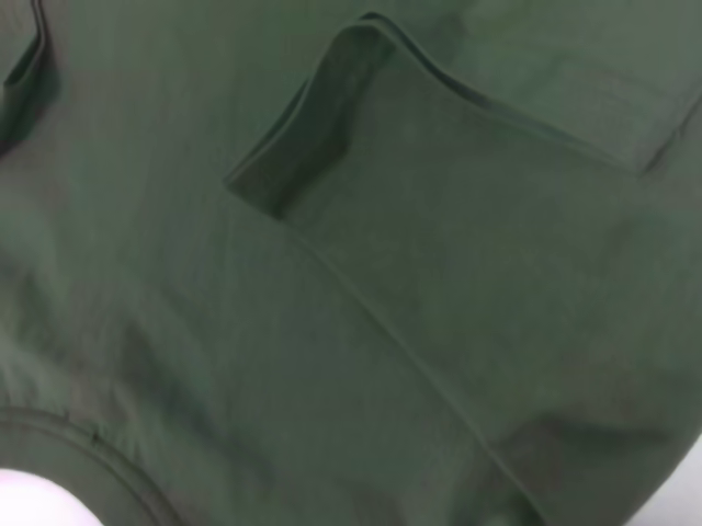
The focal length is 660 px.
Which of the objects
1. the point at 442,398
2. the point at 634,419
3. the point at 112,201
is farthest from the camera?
the point at 112,201

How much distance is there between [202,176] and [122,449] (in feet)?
0.382

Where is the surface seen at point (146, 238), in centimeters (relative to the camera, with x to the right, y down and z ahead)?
(-9.0, -1.1, 28.5)

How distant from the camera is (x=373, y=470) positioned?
0.221 meters

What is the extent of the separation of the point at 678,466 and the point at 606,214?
0.071 metres

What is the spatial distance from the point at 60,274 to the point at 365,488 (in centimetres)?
17.7

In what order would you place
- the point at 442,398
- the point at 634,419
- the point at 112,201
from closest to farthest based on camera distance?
1. the point at 634,419
2. the point at 442,398
3. the point at 112,201

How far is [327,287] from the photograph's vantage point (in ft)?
0.780

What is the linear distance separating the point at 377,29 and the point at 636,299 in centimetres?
12.7

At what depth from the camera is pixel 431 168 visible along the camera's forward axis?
221 mm

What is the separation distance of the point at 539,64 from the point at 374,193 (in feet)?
0.219

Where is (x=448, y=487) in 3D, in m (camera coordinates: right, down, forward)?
(0.028, 0.070, 0.209)

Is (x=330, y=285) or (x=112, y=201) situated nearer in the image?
(x=330, y=285)

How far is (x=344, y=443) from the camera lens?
0.227 metres

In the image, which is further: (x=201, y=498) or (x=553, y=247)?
(x=201, y=498)

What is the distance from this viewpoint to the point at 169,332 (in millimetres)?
272

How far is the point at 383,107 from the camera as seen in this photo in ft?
0.766

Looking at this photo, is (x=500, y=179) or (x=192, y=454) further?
(x=192, y=454)

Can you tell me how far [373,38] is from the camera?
237 mm

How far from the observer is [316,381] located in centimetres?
23.6

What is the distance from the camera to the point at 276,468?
239mm

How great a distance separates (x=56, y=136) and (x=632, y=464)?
282mm

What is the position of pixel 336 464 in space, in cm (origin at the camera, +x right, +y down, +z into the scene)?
(-0.7, 6.8, 22.8)
